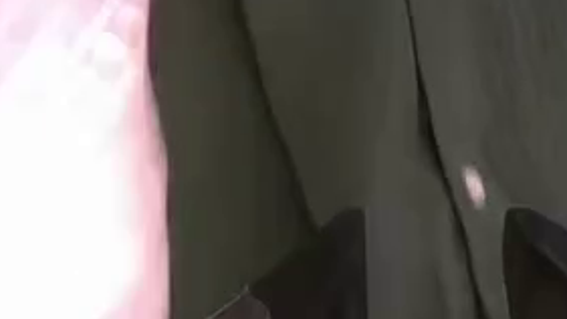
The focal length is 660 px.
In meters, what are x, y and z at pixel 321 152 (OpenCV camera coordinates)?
(0.014, -0.003, 0.234)

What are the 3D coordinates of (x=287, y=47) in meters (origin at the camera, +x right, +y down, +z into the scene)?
(0.002, -0.042, 0.243)

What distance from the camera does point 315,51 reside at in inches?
9.51

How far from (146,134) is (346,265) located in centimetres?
17.3

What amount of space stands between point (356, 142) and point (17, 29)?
12.7 cm

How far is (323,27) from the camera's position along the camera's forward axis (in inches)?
9.56

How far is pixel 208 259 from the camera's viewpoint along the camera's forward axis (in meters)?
0.234

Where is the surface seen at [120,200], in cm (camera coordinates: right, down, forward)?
(-5.6, 1.4, 23.8)

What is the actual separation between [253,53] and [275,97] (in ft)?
0.066

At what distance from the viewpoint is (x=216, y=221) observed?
0.775 feet

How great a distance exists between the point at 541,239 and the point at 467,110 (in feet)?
0.538

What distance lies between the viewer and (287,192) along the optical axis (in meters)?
0.235

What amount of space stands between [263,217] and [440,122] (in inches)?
2.89

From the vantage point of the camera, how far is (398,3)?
24.1 centimetres

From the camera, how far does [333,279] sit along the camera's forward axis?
7.9 cm

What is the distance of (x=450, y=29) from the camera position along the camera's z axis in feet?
0.817

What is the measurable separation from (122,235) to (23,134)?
0.048 m

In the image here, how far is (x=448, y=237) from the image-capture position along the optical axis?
233mm
